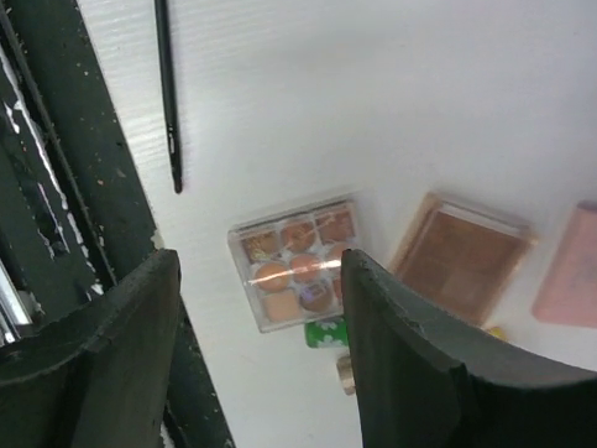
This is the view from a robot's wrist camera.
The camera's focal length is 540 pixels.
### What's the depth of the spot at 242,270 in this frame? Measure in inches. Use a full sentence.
Measured from the camera, the spot at 242,270 is 11.7 inches away.

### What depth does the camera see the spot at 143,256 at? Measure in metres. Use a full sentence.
Looking through the camera, the spot at 143,256 is about 0.296 metres away.

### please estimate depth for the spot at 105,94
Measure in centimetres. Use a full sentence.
The estimated depth of the spot at 105,94 from the camera is 25.4 centimetres.

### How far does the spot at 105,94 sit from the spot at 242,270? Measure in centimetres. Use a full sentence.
The direct distance between the spot at 242,270 and the spot at 105,94 works out to 11.8 centimetres.

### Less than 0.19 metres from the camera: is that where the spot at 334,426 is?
nope

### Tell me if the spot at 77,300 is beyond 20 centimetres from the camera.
yep

